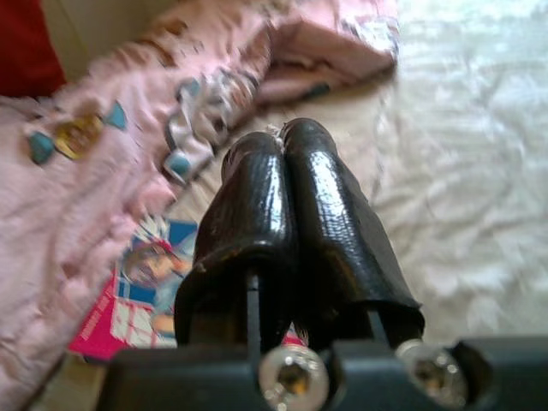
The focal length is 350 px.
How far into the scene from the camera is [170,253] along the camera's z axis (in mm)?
354

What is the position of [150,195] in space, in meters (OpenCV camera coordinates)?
(-0.151, -0.008, 0.419)

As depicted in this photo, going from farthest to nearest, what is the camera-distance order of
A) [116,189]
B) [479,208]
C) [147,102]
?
[147,102] → [116,189] → [479,208]

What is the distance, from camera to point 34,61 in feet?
2.503

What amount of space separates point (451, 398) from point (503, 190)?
390 mm

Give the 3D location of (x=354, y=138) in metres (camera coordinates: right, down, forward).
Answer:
(0.112, -0.090, 0.480)

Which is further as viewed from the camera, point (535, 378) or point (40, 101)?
point (40, 101)

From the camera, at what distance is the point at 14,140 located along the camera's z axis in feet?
1.562

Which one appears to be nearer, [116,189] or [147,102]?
[116,189]

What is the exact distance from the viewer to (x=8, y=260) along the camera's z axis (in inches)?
14.05

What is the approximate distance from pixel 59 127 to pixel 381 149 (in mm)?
442

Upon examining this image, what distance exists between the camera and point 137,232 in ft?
1.240

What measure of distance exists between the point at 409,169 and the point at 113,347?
1.208 feet

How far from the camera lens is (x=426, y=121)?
489mm

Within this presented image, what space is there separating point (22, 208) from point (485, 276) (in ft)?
1.630

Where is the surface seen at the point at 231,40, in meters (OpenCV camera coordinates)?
(-0.094, -0.359, 0.759)

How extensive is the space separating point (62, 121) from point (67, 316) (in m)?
0.295

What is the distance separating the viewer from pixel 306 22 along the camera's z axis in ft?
1.800

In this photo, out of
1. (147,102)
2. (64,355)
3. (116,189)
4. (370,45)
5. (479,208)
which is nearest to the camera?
(64,355)

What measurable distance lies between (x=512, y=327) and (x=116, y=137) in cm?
46.2

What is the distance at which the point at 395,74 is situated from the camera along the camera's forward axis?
1.951 feet

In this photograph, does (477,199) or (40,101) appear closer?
(477,199)

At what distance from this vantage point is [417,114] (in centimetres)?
50.4
